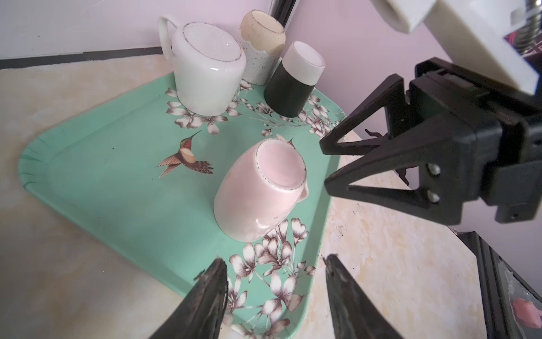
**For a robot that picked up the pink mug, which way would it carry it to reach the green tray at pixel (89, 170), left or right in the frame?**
Left

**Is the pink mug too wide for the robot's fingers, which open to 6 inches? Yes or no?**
No

